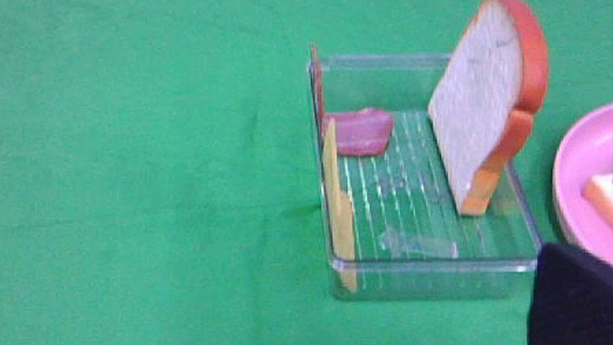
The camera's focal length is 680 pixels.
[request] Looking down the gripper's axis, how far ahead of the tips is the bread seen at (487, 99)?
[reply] I'd say 13.0 in.
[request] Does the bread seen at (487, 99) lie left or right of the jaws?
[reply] Right, no doubt.
